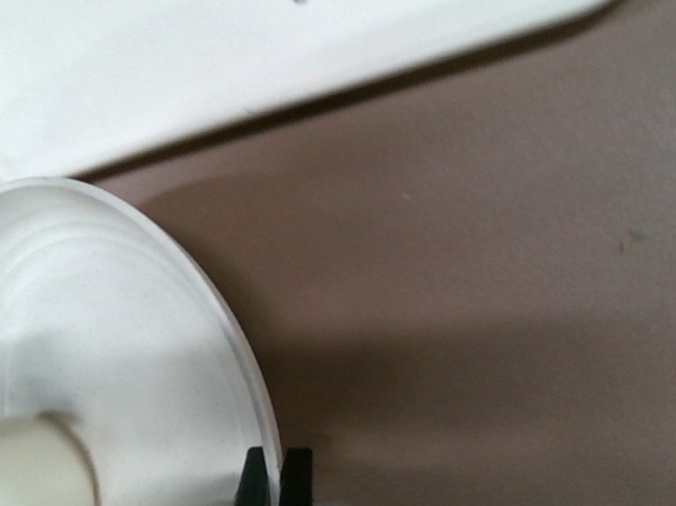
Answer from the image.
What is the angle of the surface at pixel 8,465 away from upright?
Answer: 15°
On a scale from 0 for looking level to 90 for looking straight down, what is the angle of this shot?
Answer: 66°
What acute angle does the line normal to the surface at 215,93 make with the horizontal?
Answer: 88°
